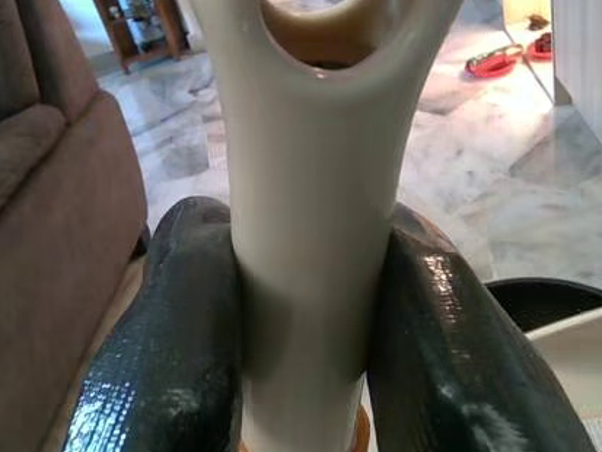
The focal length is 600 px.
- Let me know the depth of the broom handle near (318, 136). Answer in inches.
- About 2.5in
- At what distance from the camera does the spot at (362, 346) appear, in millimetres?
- About 88mm
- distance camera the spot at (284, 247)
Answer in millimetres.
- About 72mm
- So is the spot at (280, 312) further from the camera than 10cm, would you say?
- No
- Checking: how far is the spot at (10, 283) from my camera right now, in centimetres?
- About 93.0cm
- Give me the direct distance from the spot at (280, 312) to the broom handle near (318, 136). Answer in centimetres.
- About 2.7cm
